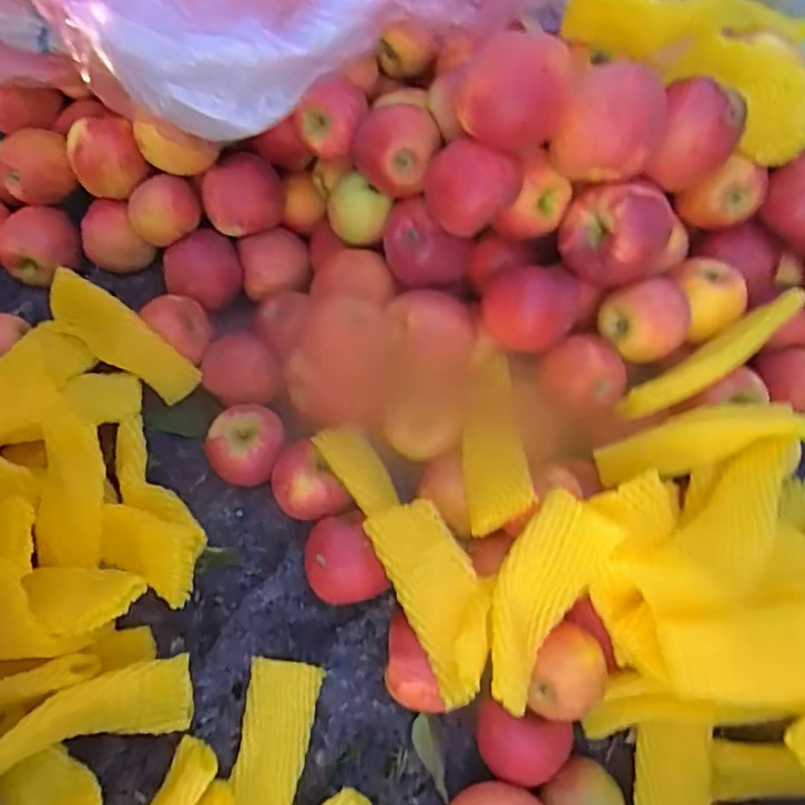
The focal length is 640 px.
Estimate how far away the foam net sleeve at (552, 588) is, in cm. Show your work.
Opposite edges: (595, 511), (491, 694)
Actual span ≈ 15.3 cm
Apparent span = √((595 − 491)² + (694 − 511)²) = 210 px
Distance = focal length × actual span / apparent span = 640 × 15.3 / 210 = 46.6 cm
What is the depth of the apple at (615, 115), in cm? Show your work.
Opposite edges: (608, 62), (608, 181)
Actual span ≈ 9.7 cm
Apparent span = 181 − 62 = 119 px
Distance = focal length × actual span / apparent span = 640 × 9.7 / 119 = 52.2 cm
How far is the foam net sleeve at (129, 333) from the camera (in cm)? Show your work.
Opposite edges: (52, 282), (188, 395)
Actual span ≈ 17.2 cm
Apparent span = √((188 − 52)² + (395 − 282)²) = 177 px
Distance = focal length × actual span / apparent span = 640 × 17.2 / 177 = 62.2 cm
